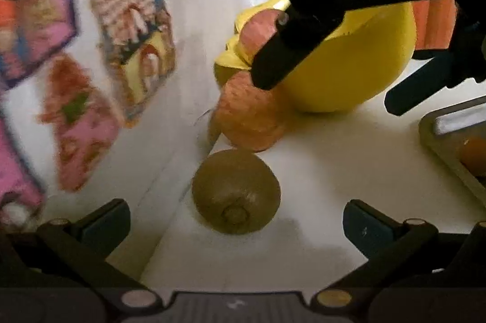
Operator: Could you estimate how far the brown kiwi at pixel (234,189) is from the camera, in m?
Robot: Maybe 0.191 m.
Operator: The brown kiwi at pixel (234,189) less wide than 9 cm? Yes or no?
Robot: yes
